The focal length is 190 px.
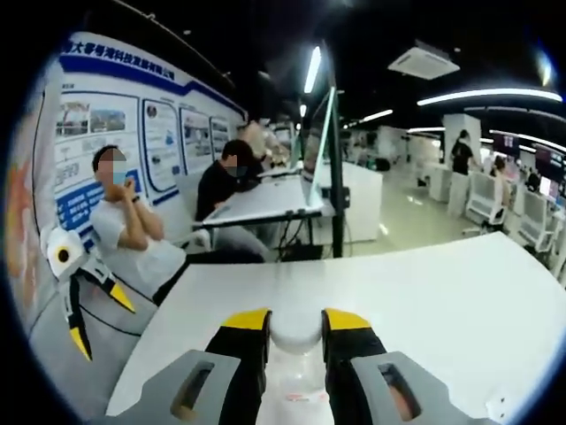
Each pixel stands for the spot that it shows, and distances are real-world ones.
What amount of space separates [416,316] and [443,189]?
12.421 feet

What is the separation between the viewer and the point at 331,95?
0.29m

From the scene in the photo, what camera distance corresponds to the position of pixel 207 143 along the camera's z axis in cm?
287.0

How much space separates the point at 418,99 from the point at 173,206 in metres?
5.77

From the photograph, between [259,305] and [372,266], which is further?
[372,266]

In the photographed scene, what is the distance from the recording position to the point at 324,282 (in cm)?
38.2

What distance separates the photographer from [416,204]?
10.096ft

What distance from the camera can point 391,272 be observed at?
1.246 ft

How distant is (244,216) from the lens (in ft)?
1.27

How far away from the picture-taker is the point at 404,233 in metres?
2.11

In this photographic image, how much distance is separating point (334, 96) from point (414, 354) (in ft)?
1.53

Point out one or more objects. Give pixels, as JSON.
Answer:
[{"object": "water bottle", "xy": [294, 329]}]

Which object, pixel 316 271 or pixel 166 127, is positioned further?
pixel 166 127

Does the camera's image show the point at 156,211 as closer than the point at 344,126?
Yes

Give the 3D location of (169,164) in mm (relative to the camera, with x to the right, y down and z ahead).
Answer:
(-1505, -698, 1837)

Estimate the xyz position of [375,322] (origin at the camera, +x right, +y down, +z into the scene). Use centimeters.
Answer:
(13.9, 17.1, 26.3)

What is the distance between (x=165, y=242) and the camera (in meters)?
0.81

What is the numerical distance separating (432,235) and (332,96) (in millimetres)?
2436
